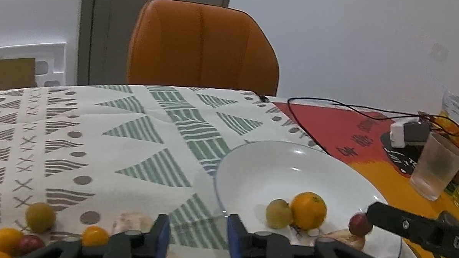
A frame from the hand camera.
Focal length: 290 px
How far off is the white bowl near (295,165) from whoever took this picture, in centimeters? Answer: Roughly 33.8 centimeters
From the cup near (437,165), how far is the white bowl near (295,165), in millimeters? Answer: Roughly 282 millimeters
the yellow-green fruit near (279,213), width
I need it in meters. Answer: Roughly 0.025 meters
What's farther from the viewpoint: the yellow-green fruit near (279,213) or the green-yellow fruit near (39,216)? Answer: The yellow-green fruit
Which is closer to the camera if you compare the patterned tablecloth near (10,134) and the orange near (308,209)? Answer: The orange
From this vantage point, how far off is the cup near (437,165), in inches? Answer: Roughly 14.0 inches
